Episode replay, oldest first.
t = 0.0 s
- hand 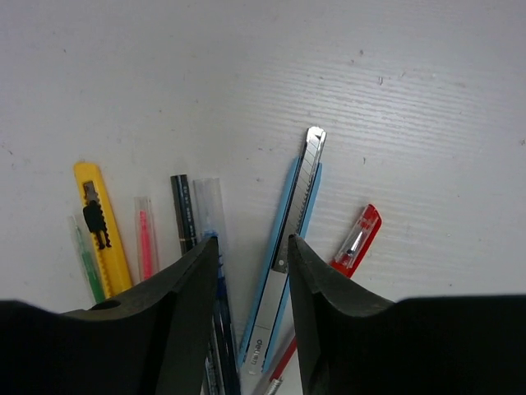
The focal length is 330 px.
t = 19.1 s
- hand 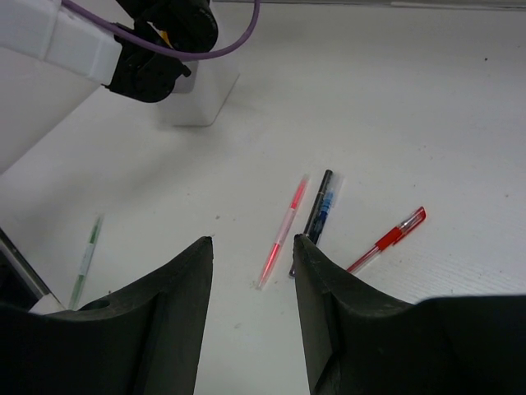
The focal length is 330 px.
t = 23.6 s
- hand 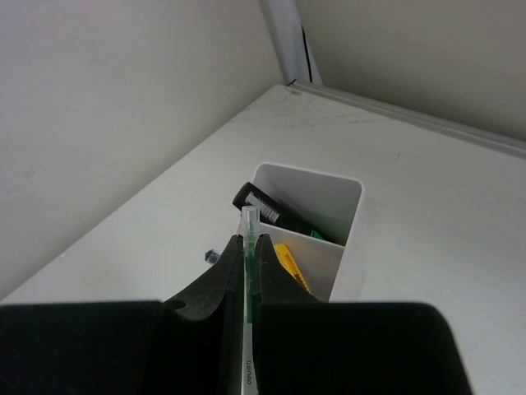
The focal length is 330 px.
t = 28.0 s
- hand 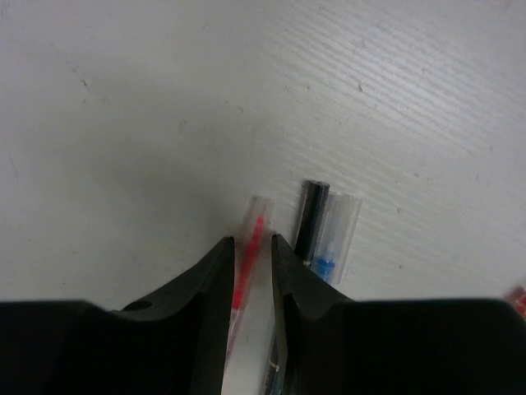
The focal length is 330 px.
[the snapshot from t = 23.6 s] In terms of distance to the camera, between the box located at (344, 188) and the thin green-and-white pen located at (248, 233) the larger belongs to the box.
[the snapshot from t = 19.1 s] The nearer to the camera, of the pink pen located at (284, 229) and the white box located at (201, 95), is the pink pen.
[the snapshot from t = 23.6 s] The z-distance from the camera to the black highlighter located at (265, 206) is 275mm.
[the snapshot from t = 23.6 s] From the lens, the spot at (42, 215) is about 457mm away.
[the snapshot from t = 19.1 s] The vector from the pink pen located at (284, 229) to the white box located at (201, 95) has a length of 260mm.
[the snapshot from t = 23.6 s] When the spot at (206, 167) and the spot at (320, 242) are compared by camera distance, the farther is the spot at (206, 167).
